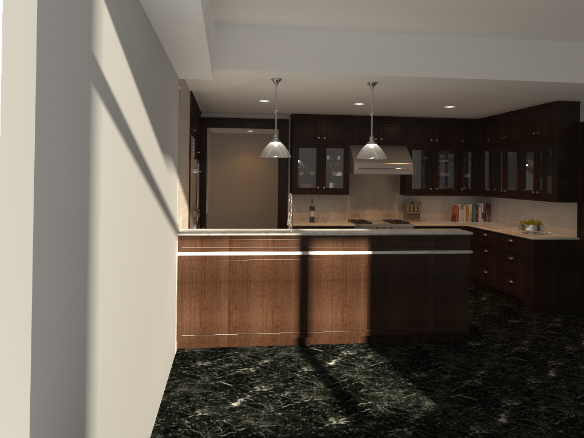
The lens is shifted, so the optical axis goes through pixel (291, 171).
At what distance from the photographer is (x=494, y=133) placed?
769 centimetres

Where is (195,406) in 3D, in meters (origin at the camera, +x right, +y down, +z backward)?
(-0.67, 1.64, -3.51)

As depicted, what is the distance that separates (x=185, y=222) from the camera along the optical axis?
17.8ft

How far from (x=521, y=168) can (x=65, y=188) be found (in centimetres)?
672

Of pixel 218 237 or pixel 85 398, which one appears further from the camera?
pixel 218 237

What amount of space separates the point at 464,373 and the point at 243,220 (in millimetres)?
7788

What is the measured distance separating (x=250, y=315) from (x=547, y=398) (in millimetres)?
2503

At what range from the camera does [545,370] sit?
427cm

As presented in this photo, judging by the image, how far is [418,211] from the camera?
823 cm

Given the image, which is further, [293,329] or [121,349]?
[293,329]

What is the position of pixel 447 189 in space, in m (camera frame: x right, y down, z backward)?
(2.50, 0.28, -8.11)

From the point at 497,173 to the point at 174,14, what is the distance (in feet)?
20.3

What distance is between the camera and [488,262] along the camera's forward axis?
721 centimetres

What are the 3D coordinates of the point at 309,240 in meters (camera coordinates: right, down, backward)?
(0.17, 0.66, -4.78)

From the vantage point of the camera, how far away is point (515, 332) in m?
5.32

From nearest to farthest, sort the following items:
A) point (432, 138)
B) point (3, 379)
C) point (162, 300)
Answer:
point (3, 379)
point (162, 300)
point (432, 138)

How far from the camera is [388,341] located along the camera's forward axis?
195 inches

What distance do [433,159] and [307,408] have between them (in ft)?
17.7

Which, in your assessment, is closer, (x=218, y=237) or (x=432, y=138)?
(x=218, y=237)

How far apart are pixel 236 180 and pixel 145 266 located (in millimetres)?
8681

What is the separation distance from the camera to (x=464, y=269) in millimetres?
4961

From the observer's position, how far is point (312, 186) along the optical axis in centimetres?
784

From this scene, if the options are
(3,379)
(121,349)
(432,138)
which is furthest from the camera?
(432,138)
